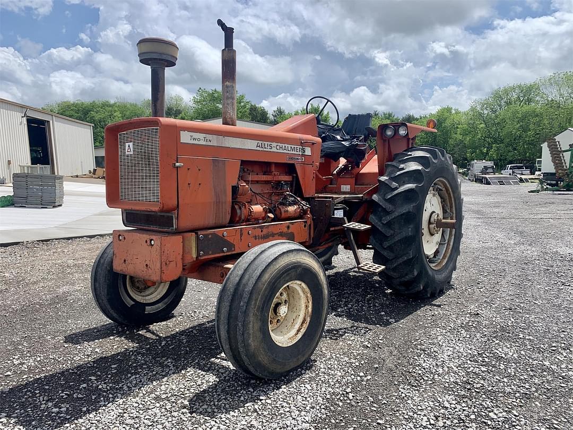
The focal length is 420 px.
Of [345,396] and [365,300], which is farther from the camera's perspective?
[365,300]

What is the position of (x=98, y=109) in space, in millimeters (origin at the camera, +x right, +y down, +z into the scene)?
(-29222, -16445, 64875)

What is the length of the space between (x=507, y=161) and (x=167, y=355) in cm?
5857

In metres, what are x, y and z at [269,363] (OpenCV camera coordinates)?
(-0.11, 1.00, 2.81)

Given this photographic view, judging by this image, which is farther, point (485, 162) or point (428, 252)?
point (485, 162)

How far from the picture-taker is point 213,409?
2570 mm

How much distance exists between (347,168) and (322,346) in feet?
9.26

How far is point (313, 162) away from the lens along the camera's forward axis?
14.6ft

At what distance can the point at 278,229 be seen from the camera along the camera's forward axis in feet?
12.5

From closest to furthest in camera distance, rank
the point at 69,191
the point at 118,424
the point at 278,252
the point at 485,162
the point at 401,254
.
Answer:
the point at 118,424
the point at 278,252
the point at 401,254
the point at 69,191
the point at 485,162

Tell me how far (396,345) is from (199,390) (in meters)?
1.68

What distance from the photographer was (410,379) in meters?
2.94

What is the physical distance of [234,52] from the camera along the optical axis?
12.1 feet

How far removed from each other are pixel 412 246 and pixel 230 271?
2181mm

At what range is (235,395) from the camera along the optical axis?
2727mm

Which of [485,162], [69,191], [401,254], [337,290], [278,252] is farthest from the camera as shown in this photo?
[485,162]

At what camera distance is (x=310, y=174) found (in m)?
4.40

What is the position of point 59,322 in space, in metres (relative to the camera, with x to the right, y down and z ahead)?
(-2.23, 1.05, 4.10)

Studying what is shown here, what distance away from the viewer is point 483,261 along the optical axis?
656 centimetres

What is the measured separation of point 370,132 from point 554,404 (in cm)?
380

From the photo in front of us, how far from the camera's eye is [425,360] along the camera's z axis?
3.22m

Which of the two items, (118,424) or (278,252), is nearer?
(118,424)

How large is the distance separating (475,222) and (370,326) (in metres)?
8.41
